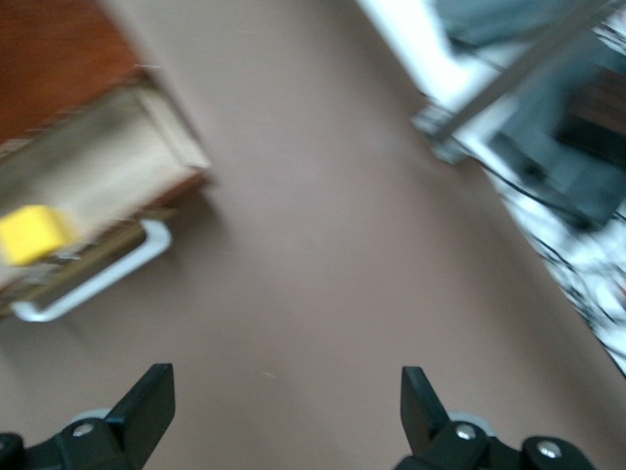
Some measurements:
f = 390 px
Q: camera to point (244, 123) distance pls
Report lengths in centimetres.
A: 59.6 centimetres.
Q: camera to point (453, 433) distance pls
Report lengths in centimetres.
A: 10.3 centimetres.
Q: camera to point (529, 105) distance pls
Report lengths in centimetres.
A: 52.3 centimetres.
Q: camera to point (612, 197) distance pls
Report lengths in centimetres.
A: 51.9 centimetres.
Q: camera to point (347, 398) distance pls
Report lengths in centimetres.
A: 57.0 centimetres.
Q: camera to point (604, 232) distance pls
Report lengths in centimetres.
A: 51.5 centimetres.
